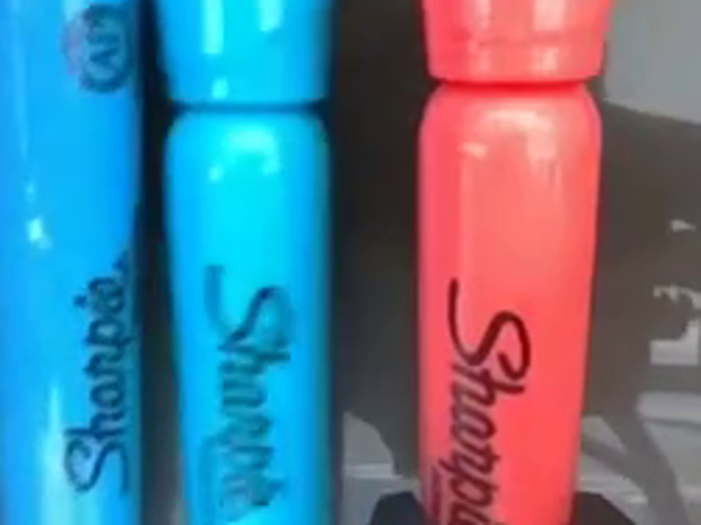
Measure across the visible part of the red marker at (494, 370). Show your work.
True size ≈ 1.7 cm
Opposite edges: (417, 370), (585, 370)
Size in pixels = 585 - 417 = 168 px
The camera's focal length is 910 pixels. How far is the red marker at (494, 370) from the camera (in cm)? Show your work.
Depth = focal length × true size / size in pixels = 910 × 1.7 / 168 = 9.2 cm
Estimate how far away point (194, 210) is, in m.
0.094
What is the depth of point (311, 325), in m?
0.101
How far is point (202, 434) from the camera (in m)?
0.104
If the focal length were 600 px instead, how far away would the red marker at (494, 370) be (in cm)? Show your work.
Depth = focal length × true size / size in pixels = 600 × 1.7 / 168 = 6.1 cm
